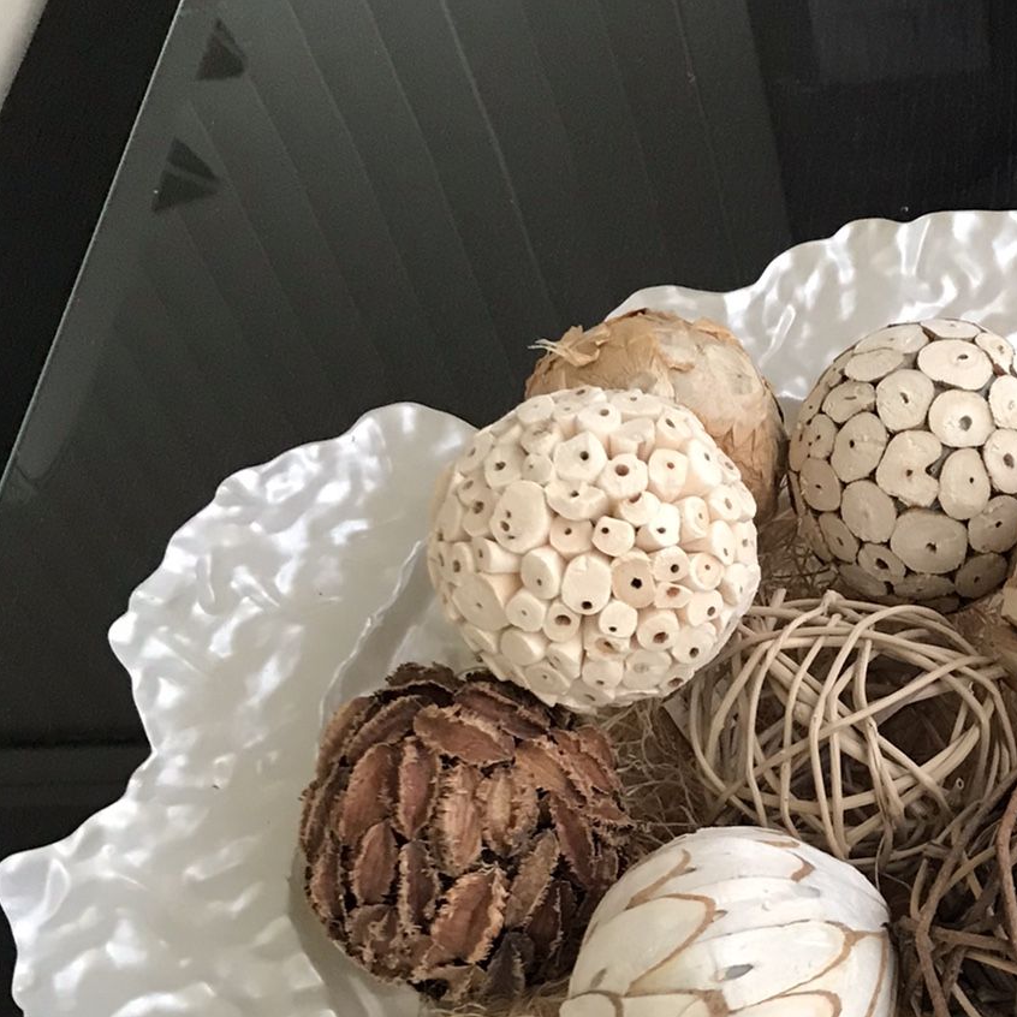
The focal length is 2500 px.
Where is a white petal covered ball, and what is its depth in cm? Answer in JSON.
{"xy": [733, 994], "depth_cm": 62.1}
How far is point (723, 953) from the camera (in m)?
0.622
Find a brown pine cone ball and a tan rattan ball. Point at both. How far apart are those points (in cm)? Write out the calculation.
Brown pine cone ball: at (461, 836), depth ≈ 66.1 cm
Tan rattan ball: at (849, 726), depth ≈ 68.1 cm
Difference across the image ≈ 10.7 cm
Depth difference = 68.1 − 66.1 = 2.0 cm
Straight-line distance = √(difference across the image² + depth difference²) = √(10.7² + 2.0²) = 10.9 cm
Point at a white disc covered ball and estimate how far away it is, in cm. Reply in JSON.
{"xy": [594, 547], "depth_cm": 64.1}
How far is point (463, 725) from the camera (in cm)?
66.9
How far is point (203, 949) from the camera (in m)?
0.737
